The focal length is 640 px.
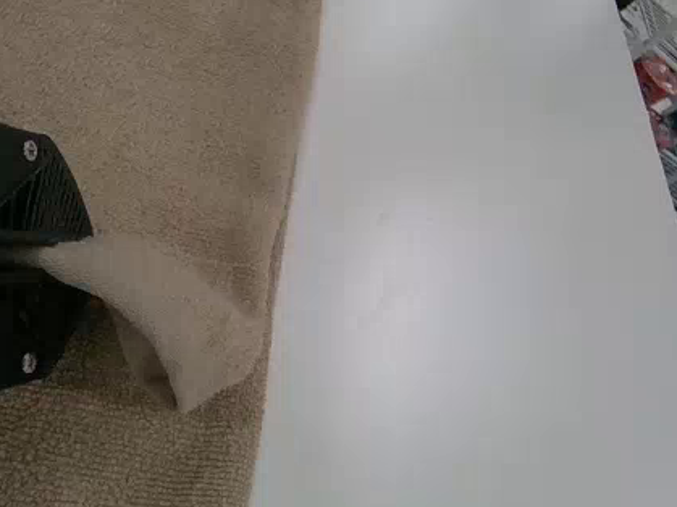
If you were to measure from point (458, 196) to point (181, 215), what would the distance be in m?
0.194

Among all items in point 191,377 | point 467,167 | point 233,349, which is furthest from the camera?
point 467,167

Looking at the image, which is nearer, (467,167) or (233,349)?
(233,349)

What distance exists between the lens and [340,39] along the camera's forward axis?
39.1 cm

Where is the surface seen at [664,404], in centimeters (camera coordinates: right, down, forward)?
(20.6, 9.6, 41.2)

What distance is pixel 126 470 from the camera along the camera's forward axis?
0.590ft

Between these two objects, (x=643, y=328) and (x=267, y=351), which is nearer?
(x=267, y=351)

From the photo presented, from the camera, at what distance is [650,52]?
4.833 ft

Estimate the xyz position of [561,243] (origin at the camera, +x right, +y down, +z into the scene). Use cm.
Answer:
(14.8, -0.7, 43.1)

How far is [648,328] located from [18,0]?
42.3 cm

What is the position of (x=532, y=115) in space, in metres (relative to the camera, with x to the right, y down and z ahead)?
(0.147, -0.106, 0.493)

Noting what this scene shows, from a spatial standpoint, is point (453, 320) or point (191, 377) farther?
point (453, 320)

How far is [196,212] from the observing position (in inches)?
10.11

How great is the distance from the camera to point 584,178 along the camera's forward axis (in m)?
0.492

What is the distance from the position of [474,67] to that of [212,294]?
318 millimetres

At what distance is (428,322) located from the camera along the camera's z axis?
1.061ft

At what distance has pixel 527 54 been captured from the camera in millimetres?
538

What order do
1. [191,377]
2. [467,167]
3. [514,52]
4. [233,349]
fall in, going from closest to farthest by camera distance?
[191,377] < [233,349] < [467,167] < [514,52]

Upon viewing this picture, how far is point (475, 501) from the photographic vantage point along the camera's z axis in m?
0.288

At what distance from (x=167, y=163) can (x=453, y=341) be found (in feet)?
0.561

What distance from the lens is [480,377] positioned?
0.327m

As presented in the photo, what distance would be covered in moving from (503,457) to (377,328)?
88 mm

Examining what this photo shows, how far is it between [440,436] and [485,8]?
38.1 centimetres
